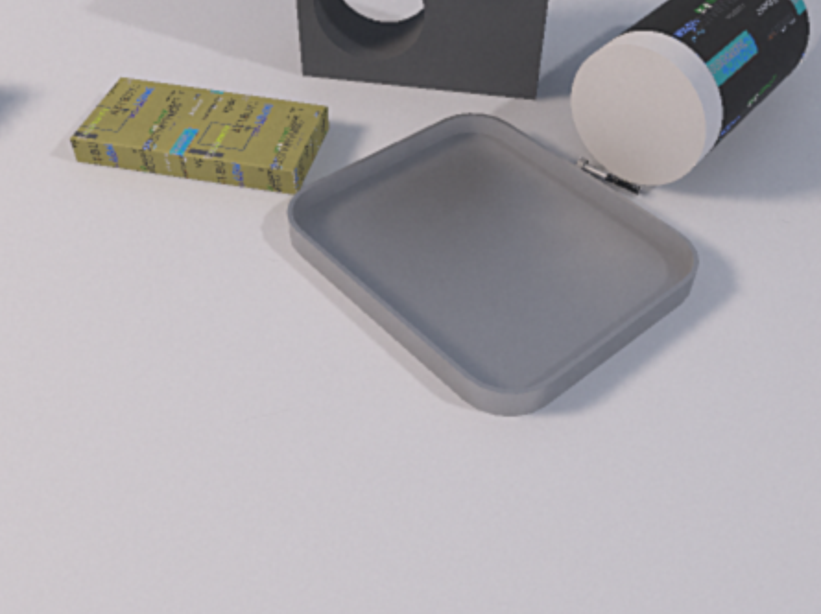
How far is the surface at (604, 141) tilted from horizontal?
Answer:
90 degrees
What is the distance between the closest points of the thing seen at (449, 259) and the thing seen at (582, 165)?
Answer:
1 centimetre
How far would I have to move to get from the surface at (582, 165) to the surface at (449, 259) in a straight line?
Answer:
9 centimetres
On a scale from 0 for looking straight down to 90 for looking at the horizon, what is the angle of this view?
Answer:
44 degrees
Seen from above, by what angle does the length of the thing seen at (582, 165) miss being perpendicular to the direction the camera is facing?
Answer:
38 degrees
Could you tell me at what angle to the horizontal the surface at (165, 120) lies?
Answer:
0 degrees
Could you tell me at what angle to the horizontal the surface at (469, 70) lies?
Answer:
90 degrees
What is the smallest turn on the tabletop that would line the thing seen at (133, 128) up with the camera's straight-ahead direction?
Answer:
78 degrees
